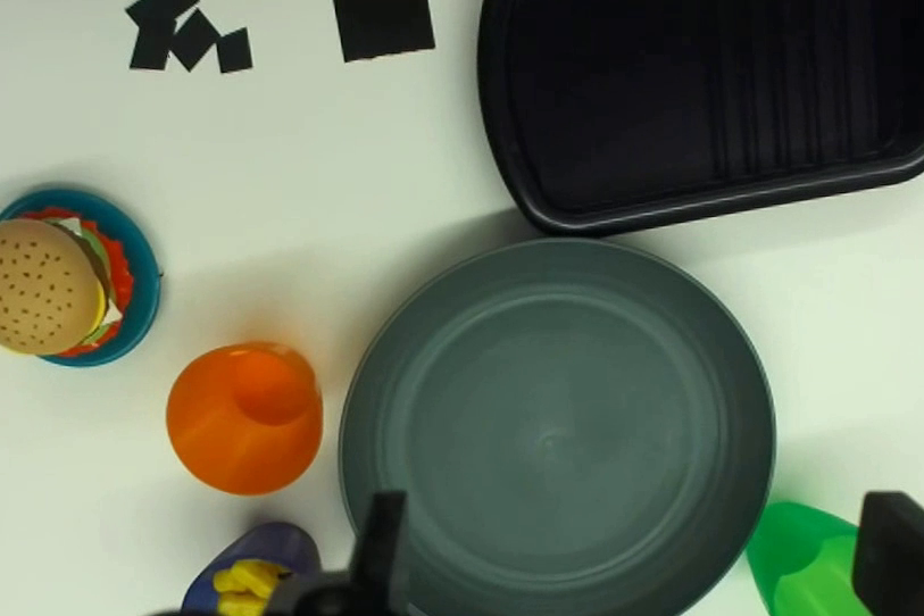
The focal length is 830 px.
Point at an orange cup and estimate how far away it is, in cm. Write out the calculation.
Location: (243, 407)
Endpoints: (167, 418), (322, 418)
Span in pixels = 322 - 167 = 155 px
Actual span: about 8.4 cm
Depth = focal length * actual span / span in pixels = 830 * 8.4 / 155 = 45.0 cm
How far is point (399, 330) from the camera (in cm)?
46.7
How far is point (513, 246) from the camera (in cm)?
44.8
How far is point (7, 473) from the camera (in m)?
0.50
